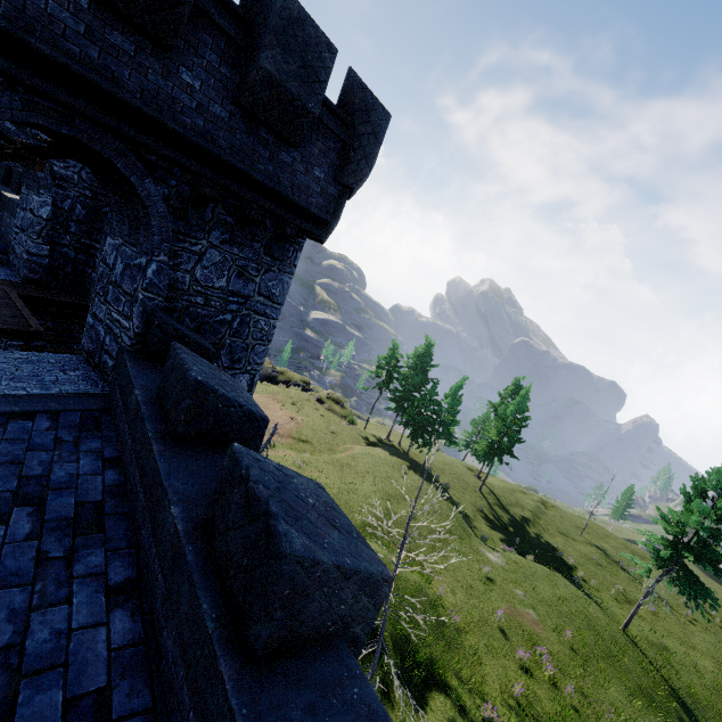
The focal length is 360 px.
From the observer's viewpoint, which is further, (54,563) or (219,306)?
(219,306)

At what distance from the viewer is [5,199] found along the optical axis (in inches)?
532

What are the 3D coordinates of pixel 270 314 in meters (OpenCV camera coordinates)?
(-2.30, -1.17, 9.26)

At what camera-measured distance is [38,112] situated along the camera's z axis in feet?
16.0

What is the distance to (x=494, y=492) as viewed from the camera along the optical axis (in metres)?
42.7

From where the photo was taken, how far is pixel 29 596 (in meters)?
3.33

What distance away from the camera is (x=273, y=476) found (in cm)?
321

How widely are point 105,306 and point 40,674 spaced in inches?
260

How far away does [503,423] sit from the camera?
4030 cm

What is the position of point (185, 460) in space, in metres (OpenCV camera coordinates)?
(-2.08, 1.18, 4.32)

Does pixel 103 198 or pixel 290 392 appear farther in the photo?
pixel 290 392

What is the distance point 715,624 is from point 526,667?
94.6 feet

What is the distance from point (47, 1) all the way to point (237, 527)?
20.8 feet

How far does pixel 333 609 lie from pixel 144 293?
20.7 ft

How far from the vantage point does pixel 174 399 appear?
4.77m

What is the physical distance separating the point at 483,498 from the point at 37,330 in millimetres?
41375

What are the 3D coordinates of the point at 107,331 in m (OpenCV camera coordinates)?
(-5.17, -0.59, 7.46)

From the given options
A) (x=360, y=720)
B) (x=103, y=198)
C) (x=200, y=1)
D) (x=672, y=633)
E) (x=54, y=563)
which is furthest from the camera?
(x=672, y=633)

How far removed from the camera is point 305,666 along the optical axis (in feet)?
8.46

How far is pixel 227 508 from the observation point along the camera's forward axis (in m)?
3.08

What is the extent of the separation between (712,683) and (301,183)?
39.4 m

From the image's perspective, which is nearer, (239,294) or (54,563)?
(54,563)

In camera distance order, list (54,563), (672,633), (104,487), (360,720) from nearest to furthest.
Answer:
(360,720), (54,563), (104,487), (672,633)
